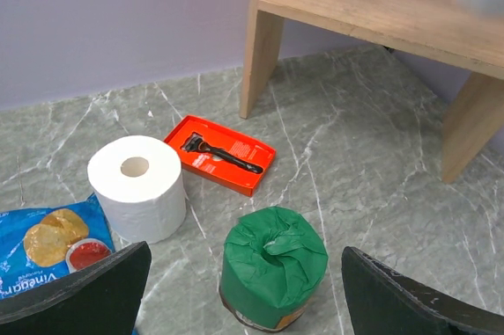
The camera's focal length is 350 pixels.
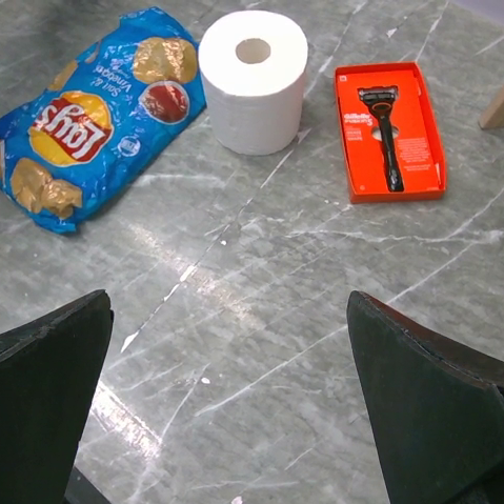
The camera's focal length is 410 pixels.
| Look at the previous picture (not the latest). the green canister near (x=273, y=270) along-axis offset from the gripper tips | 9.7 centimeters |
